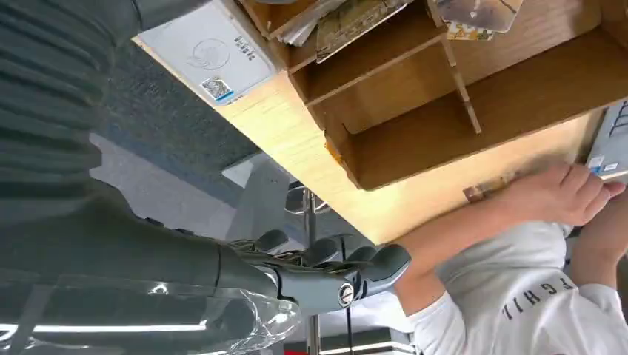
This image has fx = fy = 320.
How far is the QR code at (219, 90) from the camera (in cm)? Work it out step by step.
Physical size ~ 2.3 cm
Edges: (208, 79), (226, 97)
Size in pixels = sqrt((226 - 208)**2 + (97 - 79)**2) = 25 px
Depth = focal length * physical size / size in pixels = 320 * 2.3 / 25 = 29.4 cm
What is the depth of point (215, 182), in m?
1.778
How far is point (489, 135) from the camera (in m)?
0.222
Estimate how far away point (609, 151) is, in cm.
42.0
